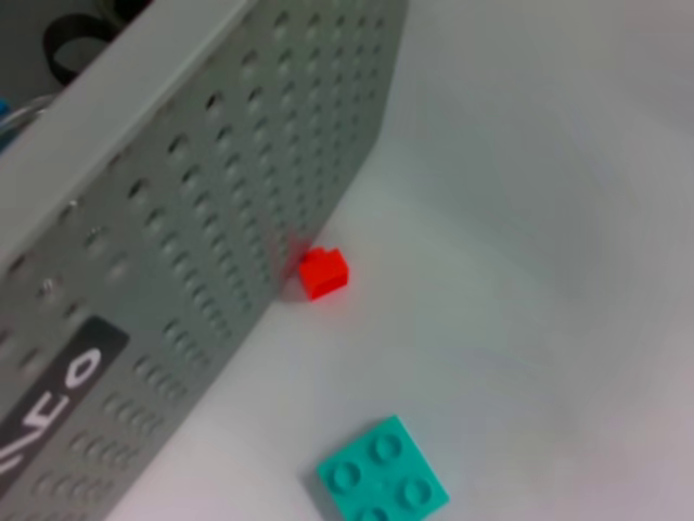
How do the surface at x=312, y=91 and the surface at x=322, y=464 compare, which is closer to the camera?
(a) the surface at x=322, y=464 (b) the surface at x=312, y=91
(b)

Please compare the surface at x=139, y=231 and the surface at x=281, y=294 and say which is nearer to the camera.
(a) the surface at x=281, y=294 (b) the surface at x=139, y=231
(b)

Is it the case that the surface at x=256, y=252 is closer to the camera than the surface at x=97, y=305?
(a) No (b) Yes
(a)

